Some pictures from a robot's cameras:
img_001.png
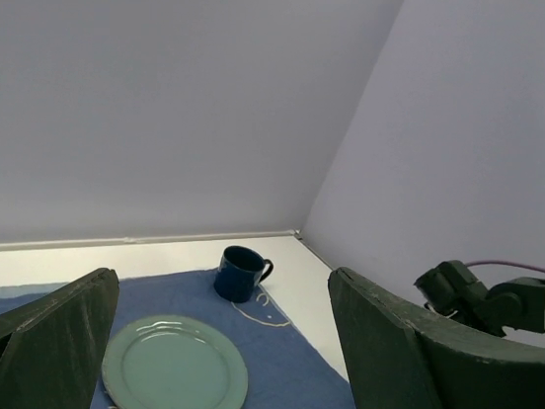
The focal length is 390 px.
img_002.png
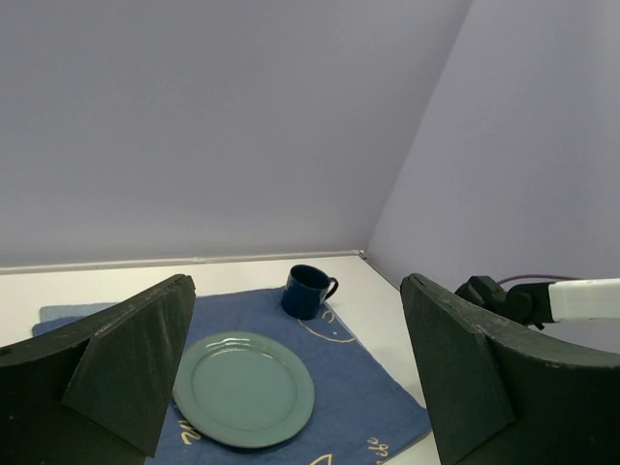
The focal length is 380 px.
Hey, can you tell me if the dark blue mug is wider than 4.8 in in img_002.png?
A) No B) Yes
A

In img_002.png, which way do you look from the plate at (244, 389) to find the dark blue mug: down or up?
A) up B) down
A

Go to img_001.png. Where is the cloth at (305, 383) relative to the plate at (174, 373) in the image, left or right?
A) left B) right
B

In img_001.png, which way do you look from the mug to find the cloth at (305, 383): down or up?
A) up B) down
B

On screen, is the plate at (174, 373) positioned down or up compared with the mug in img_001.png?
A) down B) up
A

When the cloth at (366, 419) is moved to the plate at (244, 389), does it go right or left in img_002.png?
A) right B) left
B

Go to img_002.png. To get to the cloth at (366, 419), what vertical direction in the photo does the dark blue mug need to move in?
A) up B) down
B

